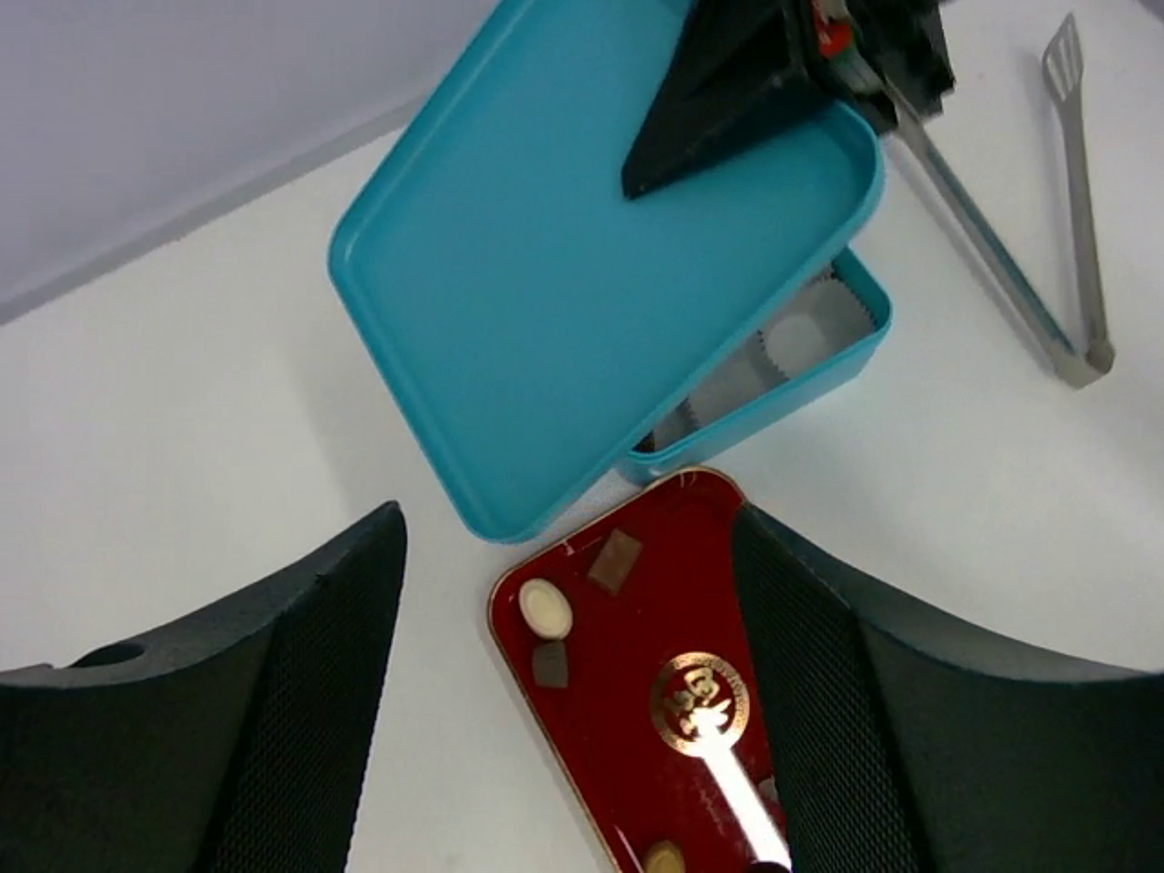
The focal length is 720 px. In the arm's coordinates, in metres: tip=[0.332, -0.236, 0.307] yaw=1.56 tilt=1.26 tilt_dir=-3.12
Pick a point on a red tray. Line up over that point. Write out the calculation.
Red tray: pixel (657, 650)
Going straight down, the gripper lands at: (616, 655)
Error right in the image ≈ 0.023 m
Error up in the image ≈ 0.003 m
Image right, in the arm's axes = (cos(yaw), sin(yaw)) = (cos(1.56), sin(1.56)) = (0.011, 1.000)
Image up, in the arm's axes = (-sin(yaw), cos(yaw)) = (-1.000, 0.011)
Move = error right * image right + error up * image up = 0.023 * (0.011, 1.000) + 0.003 * (-1.000, 0.011) = (-0.003, 0.023) m
Goal = tip + move = (0.332, -0.236) + (-0.003, 0.023) = (0.329, -0.213) m
Length of the move = sqrt((-0.003)^2 + 0.023^2) = 0.023 m
Lined up before the move (within 0.02 m)? 0.023 >= 0.02, so no
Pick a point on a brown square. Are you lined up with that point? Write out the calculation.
Brown square: pixel (615, 559)
Going straight down, the gripper lands at: (616, 655)
Error right in the image ≈ 0.001 m
Error up in the image ≈ 0.052 m
Image right, in the arm's axes = (cos(yaw), sin(yaw)) = (cos(1.56), sin(1.56)) = (0.011, 1.000)
Image up, in the arm's axes = (-sin(yaw), cos(yaw)) = (-1.000, 0.011)
Move = error right * image right + error up * image up = 0.001 * (0.011, 1.000) + 0.052 * (-1.000, 0.011) = (-0.052, 0.002) m
Goal = tip + move = (0.332, -0.236) + (-0.052, 0.002) = (0.280, -0.234) m
Length of the move = sqrt((-0.052)^2 + 0.002^2) = 0.052 m
Lined up (within 0.02 m)? 0.052 >= 0.02, so no
